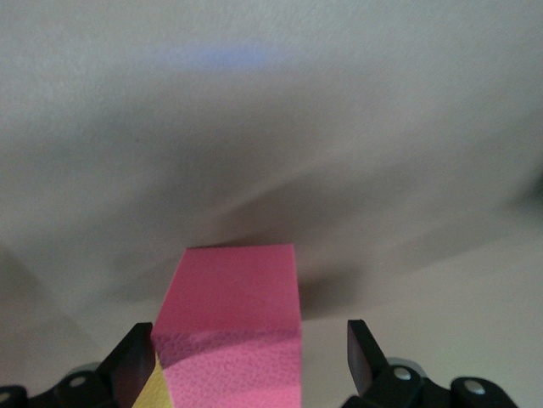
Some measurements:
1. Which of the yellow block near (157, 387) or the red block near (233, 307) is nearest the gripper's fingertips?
the red block
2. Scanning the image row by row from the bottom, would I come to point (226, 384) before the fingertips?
yes
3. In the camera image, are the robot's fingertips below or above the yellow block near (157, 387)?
above
